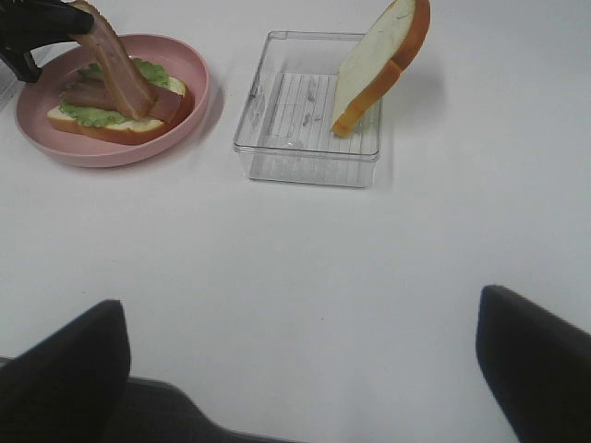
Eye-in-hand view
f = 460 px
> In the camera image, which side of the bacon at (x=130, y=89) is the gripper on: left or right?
Right.
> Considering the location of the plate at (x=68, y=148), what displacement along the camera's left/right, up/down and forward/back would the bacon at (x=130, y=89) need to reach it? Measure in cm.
Left by 6.9 cm, down by 5.7 cm, forward by 1.4 cm.
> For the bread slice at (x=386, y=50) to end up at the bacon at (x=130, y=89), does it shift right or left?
Left.
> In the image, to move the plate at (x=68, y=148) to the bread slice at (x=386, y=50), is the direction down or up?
Up.
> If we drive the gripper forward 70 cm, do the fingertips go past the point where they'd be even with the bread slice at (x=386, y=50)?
Yes.
